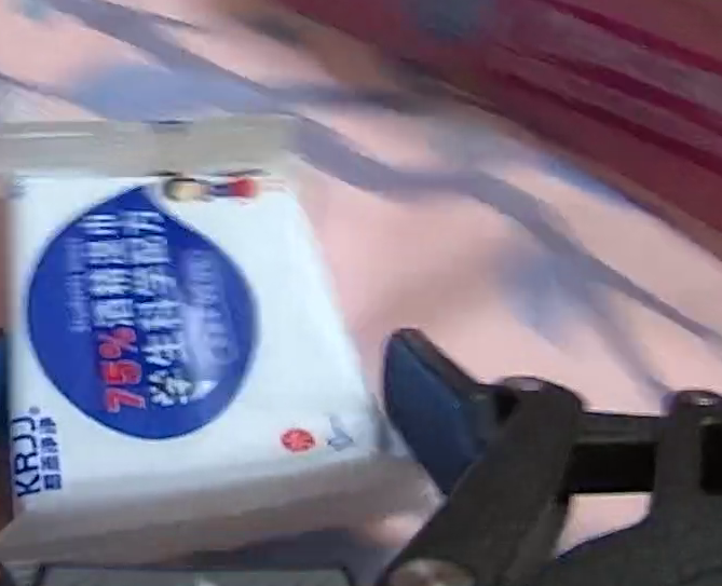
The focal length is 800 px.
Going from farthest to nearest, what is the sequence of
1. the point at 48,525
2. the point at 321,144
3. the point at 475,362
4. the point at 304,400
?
the point at 321,144 → the point at 475,362 → the point at 304,400 → the point at 48,525

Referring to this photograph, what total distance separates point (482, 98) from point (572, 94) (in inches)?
1.23

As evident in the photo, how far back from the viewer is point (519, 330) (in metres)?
0.186

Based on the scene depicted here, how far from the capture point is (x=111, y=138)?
157 mm

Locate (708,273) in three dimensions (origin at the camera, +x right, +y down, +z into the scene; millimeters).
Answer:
(98, -2, 212)

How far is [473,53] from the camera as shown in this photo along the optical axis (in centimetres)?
25.3

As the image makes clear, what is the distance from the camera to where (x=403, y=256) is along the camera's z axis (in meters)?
0.190

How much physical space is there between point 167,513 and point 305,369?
0.107 ft

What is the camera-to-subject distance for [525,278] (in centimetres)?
19.3

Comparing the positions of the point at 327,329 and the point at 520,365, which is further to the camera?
the point at 520,365

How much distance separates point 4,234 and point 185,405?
7.9 centimetres

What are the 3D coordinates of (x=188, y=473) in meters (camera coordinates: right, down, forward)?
(-0.024, 0.026, 0.113)

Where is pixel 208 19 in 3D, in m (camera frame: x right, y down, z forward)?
(-0.046, -0.084, 0.235)

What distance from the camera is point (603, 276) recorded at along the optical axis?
20.1cm

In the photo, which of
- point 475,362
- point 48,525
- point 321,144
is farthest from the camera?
point 321,144

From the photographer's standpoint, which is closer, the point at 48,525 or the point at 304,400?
the point at 48,525

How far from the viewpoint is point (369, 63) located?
242 mm

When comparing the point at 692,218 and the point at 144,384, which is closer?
the point at 144,384

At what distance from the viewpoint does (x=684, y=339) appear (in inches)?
7.78

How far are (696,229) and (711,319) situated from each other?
3.4 cm

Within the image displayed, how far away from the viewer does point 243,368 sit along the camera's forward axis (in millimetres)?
126

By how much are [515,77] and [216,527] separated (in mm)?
186
